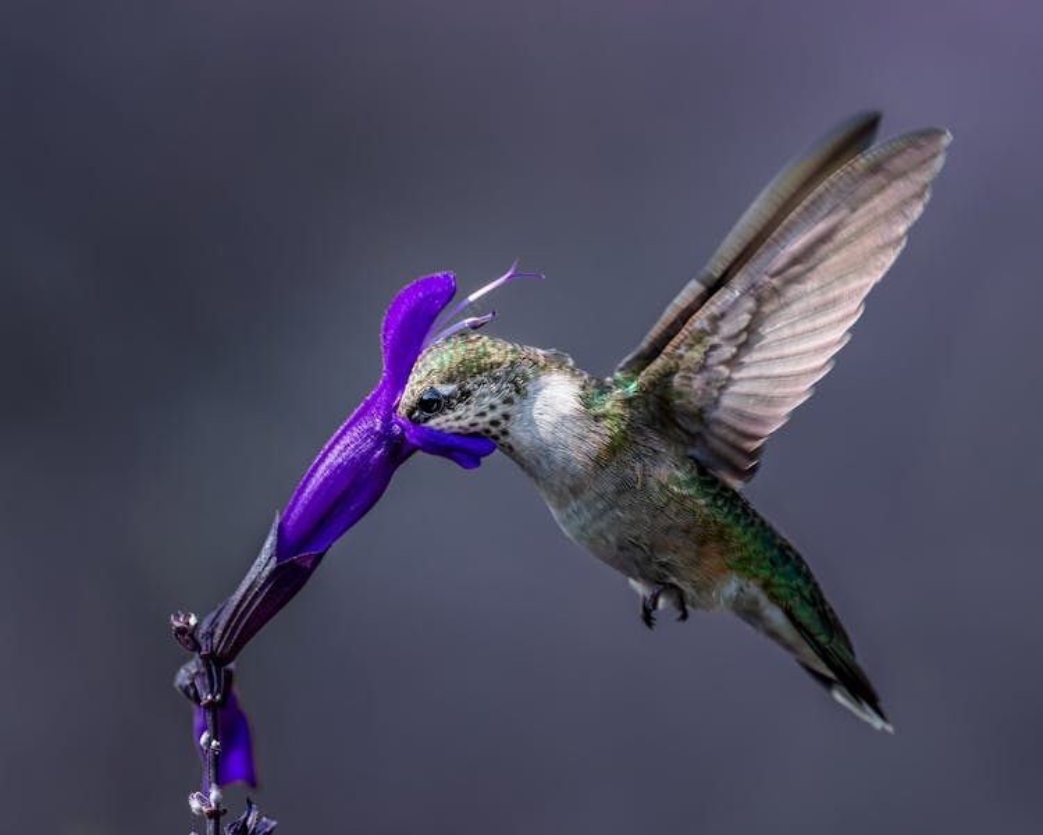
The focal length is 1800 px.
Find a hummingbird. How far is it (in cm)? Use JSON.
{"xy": [707, 401], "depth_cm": 22.6}
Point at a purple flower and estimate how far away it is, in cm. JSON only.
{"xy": [330, 505], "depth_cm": 21.2}
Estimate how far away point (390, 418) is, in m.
0.212
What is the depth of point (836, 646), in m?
0.247
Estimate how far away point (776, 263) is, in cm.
21.3
